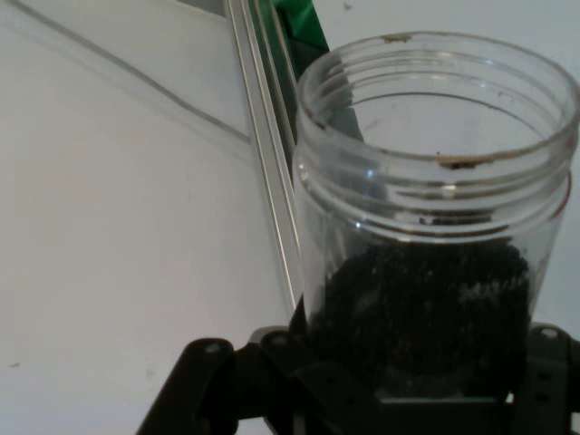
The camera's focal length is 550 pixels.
the spot at pixel [545, 37] depth (from camera): 0.33 meters.
range delta the spot at pixel [141, 367] minus the spot at pixel [212, 352]: 0.35 meters.
the spot at pixel [115, 125] distance to camera: 0.63 meters.
